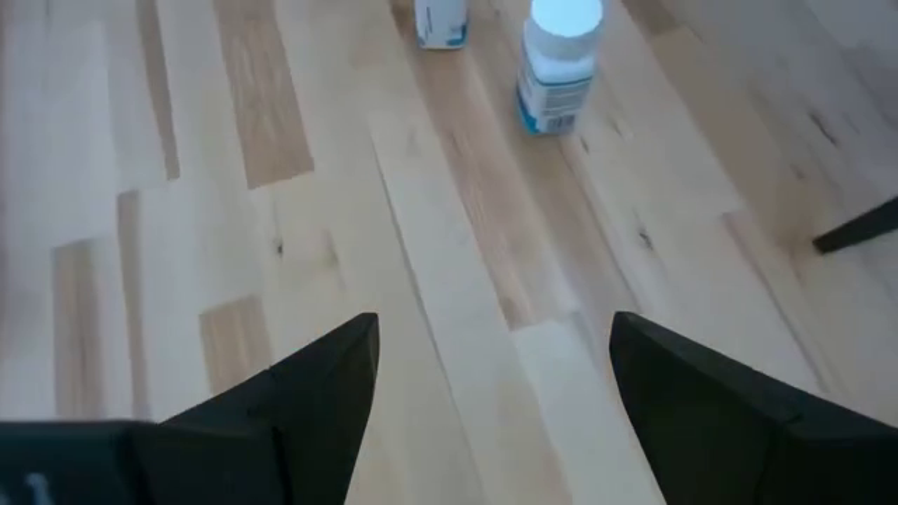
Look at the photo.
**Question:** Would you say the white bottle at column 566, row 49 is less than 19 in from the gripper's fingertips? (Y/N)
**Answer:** Y

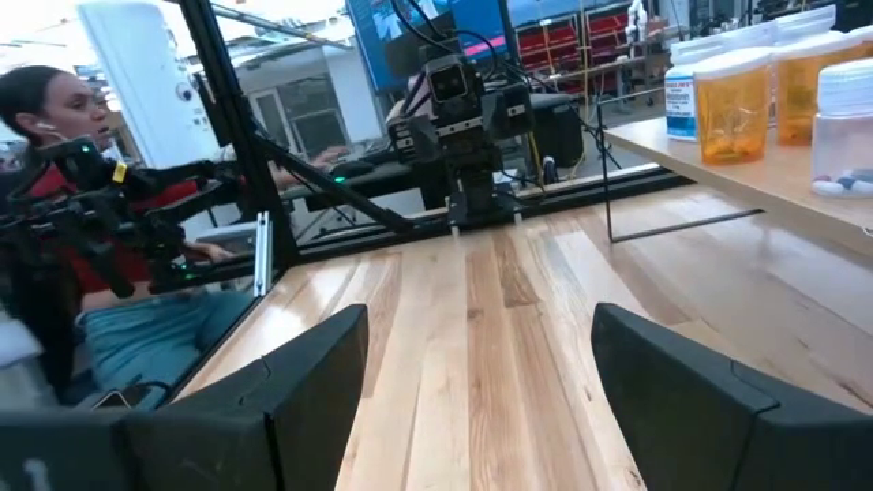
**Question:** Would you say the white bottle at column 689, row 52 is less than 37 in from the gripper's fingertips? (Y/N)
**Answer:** Y

